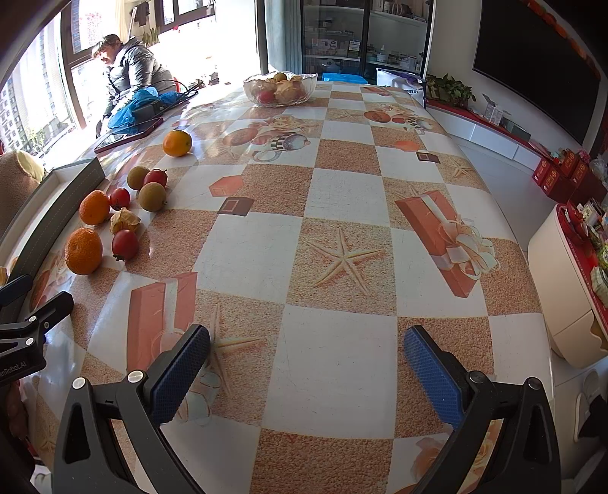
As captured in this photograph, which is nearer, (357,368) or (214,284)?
(357,368)

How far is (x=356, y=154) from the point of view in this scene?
0.217m

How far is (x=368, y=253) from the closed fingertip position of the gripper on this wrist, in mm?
57

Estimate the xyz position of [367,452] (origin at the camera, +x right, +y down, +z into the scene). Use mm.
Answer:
(27, 87, 77)

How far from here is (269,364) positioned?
0.104 meters

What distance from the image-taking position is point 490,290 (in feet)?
0.399

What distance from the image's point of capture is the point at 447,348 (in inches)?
4.09

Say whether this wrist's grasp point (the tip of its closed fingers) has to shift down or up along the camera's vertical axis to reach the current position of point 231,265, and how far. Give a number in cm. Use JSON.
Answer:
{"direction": "up", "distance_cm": 3.3}

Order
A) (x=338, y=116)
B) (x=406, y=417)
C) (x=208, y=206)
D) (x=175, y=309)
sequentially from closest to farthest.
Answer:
(x=406, y=417), (x=175, y=309), (x=208, y=206), (x=338, y=116)

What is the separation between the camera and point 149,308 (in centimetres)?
11.8

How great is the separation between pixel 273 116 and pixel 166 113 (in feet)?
0.936

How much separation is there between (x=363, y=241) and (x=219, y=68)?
1370 millimetres

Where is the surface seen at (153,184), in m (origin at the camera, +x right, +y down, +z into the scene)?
(-0.127, -0.063, 0.157)

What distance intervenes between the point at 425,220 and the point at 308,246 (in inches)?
3.63

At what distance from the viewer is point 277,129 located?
253 mm

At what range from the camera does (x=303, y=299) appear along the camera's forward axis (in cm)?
12.5

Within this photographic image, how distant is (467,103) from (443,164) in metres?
2.049

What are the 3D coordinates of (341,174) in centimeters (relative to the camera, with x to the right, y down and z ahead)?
(3.0, -7.4, 19.4)

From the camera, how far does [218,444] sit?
0.256 ft

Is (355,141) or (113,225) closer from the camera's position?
(113,225)

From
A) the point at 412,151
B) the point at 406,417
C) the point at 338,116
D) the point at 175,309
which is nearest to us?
the point at 406,417

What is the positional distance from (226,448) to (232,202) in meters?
0.163

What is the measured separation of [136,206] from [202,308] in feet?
0.462

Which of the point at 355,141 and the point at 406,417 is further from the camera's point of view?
the point at 355,141

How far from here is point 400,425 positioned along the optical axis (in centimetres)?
8.4

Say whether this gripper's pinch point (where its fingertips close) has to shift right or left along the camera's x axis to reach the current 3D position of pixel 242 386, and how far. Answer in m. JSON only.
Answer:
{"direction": "left", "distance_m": 0.032}

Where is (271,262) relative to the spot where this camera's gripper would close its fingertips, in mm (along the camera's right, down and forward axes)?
(-22, -35, 10)
